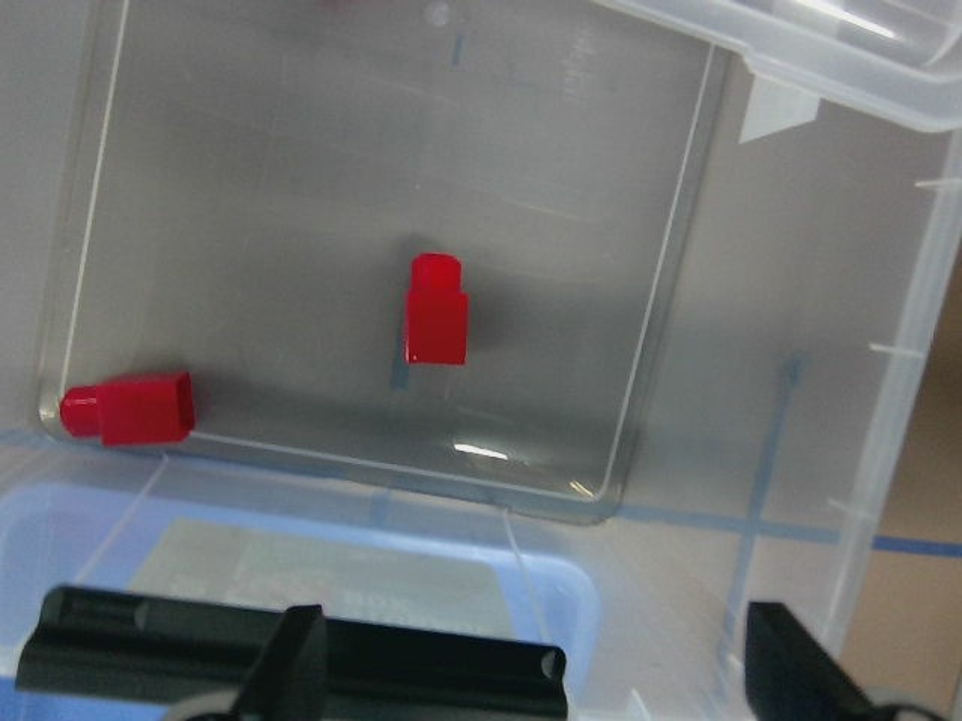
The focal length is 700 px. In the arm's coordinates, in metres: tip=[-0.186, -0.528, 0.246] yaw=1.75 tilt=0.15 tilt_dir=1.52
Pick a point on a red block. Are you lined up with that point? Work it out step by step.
Red block: pixel (139, 409)
Going straight down, the gripper lands at: (443, 403)
Offset right in the picture ≈ -0.154 m
Offset up in the picture ≈ 0.011 m
Picture right, in the arm's axes = (cos(yaw), sin(yaw)) = (cos(1.75), sin(1.75)) = (-0.178, 0.984)
Picture up, in the arm's axes = (-sin(yaw), cos(yaw)) = (-0.984, -0.178)
Move = offset right × picture right + offset up × picture up = -0.154 × (-0.178, 0.984) + 0.011 × (-0.984, -0.178) = (0.017, -0.153) m
New position = tip + move = (-0.186, -0.528) + (0.017, -0.153) = (-0.169, -0.681) m
Distance to move = √(0.017² + (-0.153)²) = 0.154 m
Lined up (within 0.02 m)? 0.154 ≥ 0.02, so no
